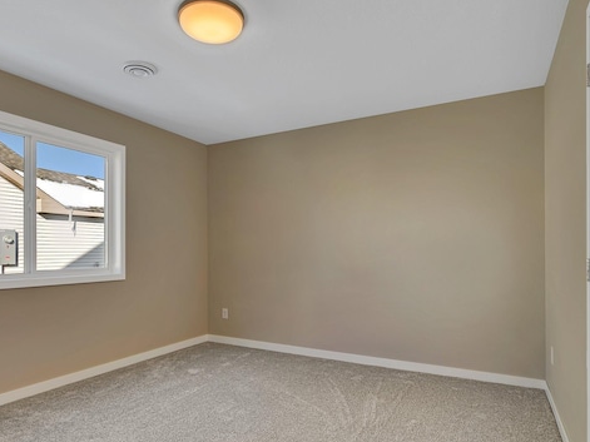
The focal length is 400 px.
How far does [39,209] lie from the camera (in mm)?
3312

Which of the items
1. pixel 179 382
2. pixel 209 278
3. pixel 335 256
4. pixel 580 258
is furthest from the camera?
pixel 209 278

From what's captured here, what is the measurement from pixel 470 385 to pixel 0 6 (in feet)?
14.1

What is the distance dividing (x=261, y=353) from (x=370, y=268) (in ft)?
5.14

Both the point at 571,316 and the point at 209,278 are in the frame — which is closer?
the point at 571,316

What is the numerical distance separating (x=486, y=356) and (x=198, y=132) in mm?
3747

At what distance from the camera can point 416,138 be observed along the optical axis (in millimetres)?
3965

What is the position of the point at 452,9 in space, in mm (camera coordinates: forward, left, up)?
(2373, -890, 1198)

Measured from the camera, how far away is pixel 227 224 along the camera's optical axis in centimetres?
501

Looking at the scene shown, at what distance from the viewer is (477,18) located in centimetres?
247

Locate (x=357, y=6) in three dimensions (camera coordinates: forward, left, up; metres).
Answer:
(2.32, -0.35, 1.20)

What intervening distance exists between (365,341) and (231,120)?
2695mm

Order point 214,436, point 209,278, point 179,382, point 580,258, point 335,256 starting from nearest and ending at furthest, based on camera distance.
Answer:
point 580,258
point 214,436
point 179,382
point 335,256
point 209,278

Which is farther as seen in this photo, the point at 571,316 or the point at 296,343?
the point at 296,343

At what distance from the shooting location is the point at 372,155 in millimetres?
4162

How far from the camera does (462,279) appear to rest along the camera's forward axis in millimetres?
3708

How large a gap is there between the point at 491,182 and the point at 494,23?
4.93 ft

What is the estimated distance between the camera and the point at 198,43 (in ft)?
8.74

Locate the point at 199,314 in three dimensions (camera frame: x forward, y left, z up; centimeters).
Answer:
(494, 120, -119)

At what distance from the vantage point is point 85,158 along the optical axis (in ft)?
12.4

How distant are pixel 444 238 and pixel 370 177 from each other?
0.94m

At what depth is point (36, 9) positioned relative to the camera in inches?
88.9

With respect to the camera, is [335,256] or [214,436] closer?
[214,436]
